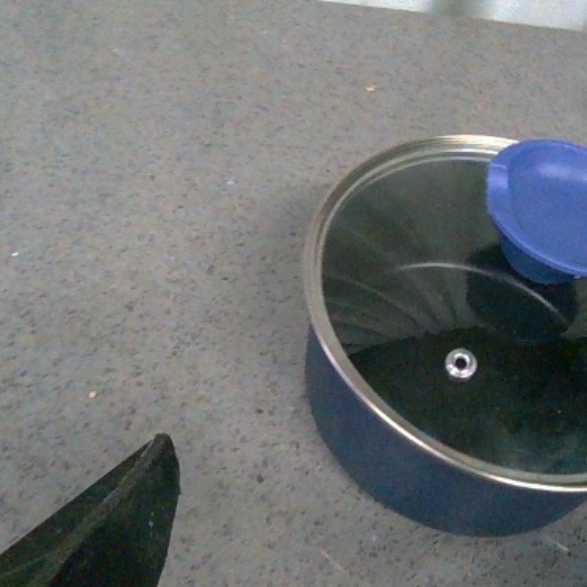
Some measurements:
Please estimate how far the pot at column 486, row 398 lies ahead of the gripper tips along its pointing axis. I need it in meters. About 0.172m.
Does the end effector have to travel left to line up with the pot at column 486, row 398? No.
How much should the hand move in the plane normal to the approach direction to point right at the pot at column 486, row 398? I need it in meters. Right by 0.051m and down by 0.113m.
